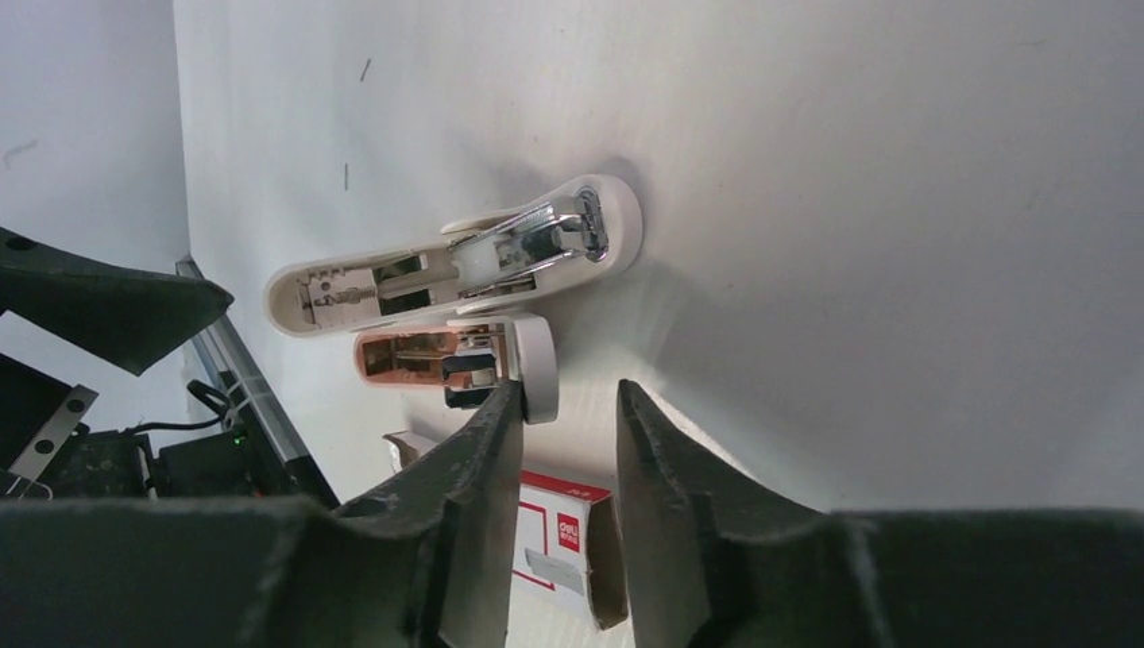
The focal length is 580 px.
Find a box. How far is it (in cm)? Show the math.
Location: (565, 559)
Opposite edges: (568, 610), (579, 484)
Apparent size = √((579 − 568)² + (610 − 484)²) = 126 px
True size ≈ 3.9 cm
Distance = focal length × true size ÷ apparent size = 580 × 3.9 ÷ 126 = 18.0 cm
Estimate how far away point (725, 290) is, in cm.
13.3
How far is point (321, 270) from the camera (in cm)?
16.8
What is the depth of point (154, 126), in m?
0.57
